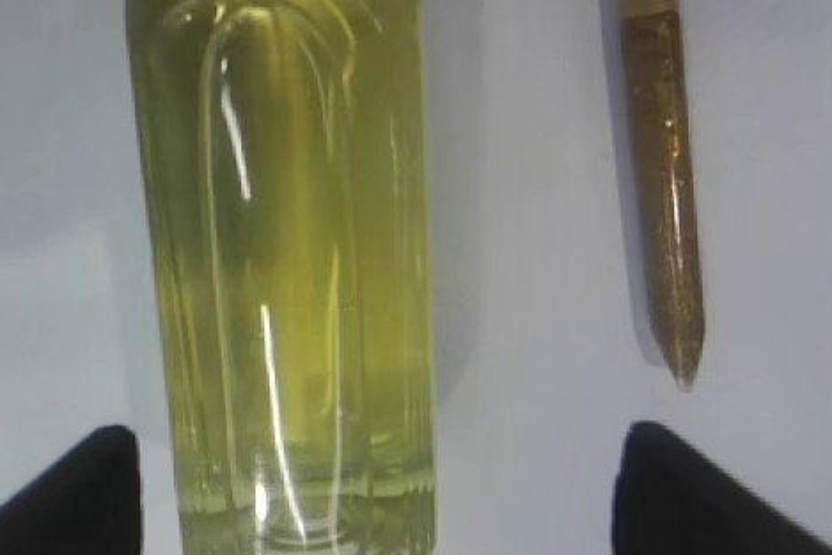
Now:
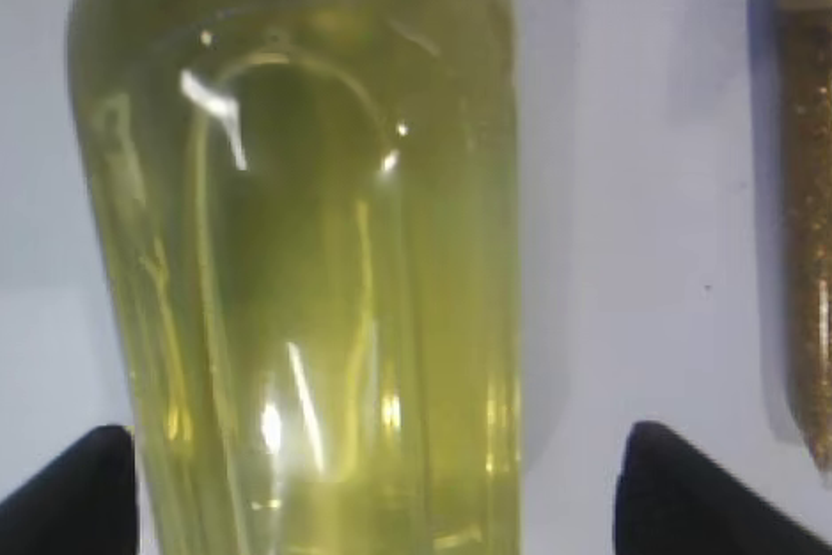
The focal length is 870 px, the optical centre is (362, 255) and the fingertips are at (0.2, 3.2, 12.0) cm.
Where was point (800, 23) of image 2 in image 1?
[634, 27]
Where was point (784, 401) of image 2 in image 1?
[647, 325]
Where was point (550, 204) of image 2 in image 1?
[464, 165]
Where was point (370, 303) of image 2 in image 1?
[324, 216]
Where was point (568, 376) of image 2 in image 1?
[483, 310]
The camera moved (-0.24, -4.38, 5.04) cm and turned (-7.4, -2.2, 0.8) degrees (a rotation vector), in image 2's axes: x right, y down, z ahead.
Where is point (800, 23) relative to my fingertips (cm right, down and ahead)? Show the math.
In image 1: (634, 27)
Lens distortion: small
Without the rotation = (634, 27) rotated by (7.4, 2.2, -0.8) degrees = (680, -106)
Parallax in y = -106 - 23 = -129 px
Pixels from centre = -106 - 255 = -361 px
Depth = (focal length · move down - pixels from centre · move ahead) / parallax = (870 · (-4.38) - (-361) · 5.04) / (-129) = (-3810.6 - (-1819.44)) / (-129) = -1991.16 / (-129) = 15.4 cm
Right of the camera = (x - centre x) · depth / focal length = (800 - 362) · 15.4 / 870 = 7.8 cm
Down from the camera = (y - centre y) · depth / focal length = (23 - 255) · 15.4 / 870 = -4.1 cm
Offset = (right, down, depth) - fingertips = (7.8, -4.1, 15.4) - (0.2, 3.2, 12.0) = (7.6, -7.3, 3.4) cm
Between the fingers? no
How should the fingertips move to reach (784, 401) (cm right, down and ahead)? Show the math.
In image 1: (647, 325)
Lens distortion: small
Without the rotation = (647, 325) rotated by (7.4, 2.2, -0.8) degrees = (684, 208)
Parallax in y = 208 - 401 = -193 px
Pixels from centre = 208 - 255 = -47 px
Depth = (focal length · move down - pixels from centre · move ahead) / parallax = (870 · (-4.38) - (-47) · 5.04) / (-193) = (-3810.6 - (-236.88)) / (-193) = -3573.72 / (-193) = 18.5 cm
Right of the camera = (x - centre x) · depth / focal length = (784 - 362) · 18.5 / 870 = 9.0 cm
Down from the camera = (y - centre y) · depth / focal length = (401 - 255) · 18.5 / 870 = 3.1 cm
Offset = (right, down, depth) - fingertips = (9.0, 3.1, 18.5) - (0.2, 3.2, 12.0) = (8.8, -0.1, 6.5) cm
Between the fingers? no
